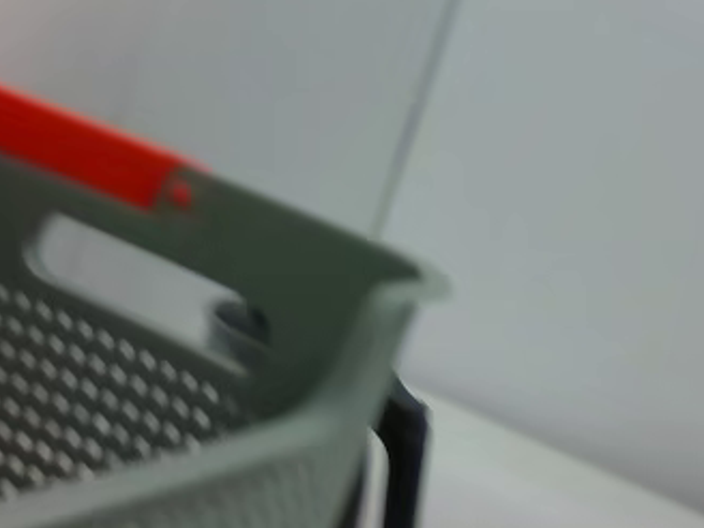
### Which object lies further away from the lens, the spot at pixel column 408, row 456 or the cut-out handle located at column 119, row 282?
cut-out handle located at column 119, row 282

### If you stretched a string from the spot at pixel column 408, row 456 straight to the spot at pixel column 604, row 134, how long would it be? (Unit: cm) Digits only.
42.9

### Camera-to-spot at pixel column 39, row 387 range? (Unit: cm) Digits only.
49.8

